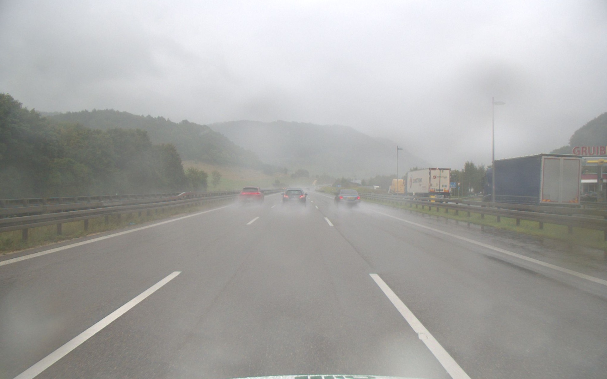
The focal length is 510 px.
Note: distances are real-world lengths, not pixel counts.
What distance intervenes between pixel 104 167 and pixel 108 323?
7725cm

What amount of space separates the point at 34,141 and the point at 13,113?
4.35 meters

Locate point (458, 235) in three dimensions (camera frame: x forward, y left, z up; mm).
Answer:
(16884, -4973, -1560)

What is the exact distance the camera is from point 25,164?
55986mm

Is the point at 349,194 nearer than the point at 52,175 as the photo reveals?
Yes

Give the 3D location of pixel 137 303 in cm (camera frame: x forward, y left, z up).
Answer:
(676, 226, -148)

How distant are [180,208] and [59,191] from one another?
39539 mm

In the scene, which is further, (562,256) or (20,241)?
(562,256)

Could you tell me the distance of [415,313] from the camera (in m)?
6.25

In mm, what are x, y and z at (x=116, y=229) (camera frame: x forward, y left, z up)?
(18779, 7066, -1504)

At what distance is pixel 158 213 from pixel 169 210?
2.30 m

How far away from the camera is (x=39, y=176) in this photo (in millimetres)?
59707

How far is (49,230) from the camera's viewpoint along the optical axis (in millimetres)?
15821

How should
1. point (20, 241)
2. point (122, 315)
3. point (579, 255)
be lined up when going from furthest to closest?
point (579, 255) → point (20, 241) → point (122, 315)

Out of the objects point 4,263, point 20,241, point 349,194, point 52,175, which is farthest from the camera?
point 52,175

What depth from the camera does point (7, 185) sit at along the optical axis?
52.5m

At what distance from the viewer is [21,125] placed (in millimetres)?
53440

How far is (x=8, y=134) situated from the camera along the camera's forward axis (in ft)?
169

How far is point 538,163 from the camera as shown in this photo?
32.3m

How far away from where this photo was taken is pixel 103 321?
5811mm

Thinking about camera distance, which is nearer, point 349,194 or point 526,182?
point 526,182

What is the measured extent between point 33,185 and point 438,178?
46915 mm

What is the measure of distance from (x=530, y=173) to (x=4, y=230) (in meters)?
29.9
